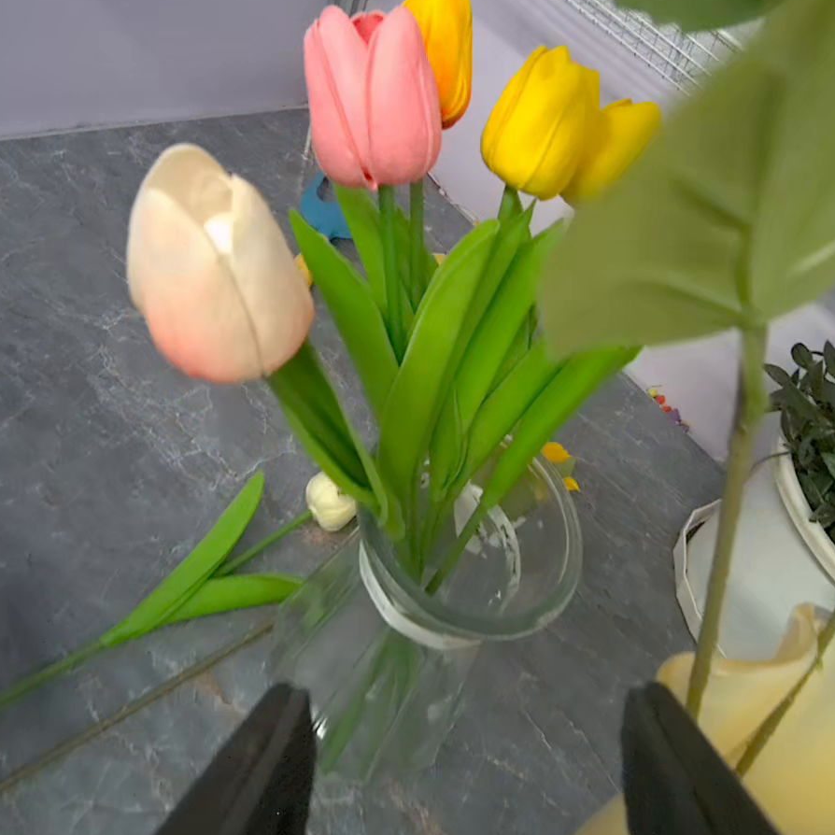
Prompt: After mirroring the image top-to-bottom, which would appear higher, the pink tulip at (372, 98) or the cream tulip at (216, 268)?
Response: the cream tulip

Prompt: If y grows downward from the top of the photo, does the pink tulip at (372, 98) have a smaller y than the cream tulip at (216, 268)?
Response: yes

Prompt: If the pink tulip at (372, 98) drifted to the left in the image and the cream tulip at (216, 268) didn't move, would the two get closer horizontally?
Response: yes

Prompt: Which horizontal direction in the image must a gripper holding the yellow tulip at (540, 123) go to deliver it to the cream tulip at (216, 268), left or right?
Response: left

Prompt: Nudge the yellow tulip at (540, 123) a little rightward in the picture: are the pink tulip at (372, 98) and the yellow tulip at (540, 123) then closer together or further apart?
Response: further apart

